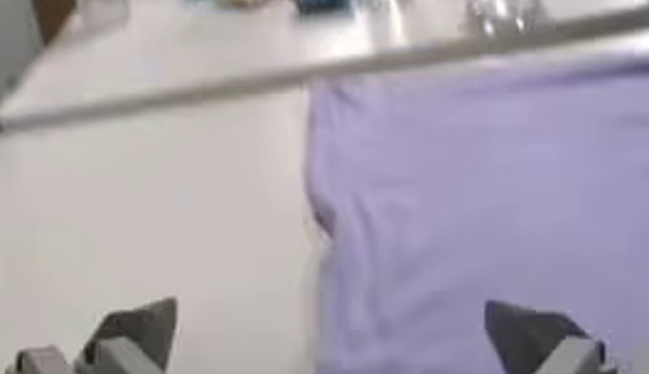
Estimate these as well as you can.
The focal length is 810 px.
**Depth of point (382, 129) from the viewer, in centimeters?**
45.5 cm

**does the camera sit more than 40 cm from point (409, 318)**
no

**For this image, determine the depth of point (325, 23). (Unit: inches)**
24.2 in

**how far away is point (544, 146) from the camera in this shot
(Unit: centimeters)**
41.7 cm

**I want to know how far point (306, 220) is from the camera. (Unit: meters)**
0.392 m

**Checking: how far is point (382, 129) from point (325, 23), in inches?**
7.3 in

